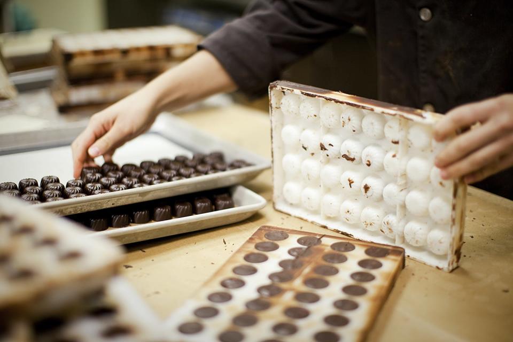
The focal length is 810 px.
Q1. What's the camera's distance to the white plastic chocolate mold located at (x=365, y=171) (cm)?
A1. 102.9

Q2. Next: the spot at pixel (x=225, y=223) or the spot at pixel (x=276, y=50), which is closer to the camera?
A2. spot at pixel (x=225, y=223)

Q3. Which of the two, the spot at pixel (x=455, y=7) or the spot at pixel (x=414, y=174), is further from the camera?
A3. spot at pixel (x=455, y=7)

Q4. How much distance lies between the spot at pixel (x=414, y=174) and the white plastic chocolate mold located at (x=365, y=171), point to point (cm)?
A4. 8.3

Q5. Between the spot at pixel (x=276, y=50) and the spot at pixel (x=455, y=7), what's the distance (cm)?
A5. 29.9

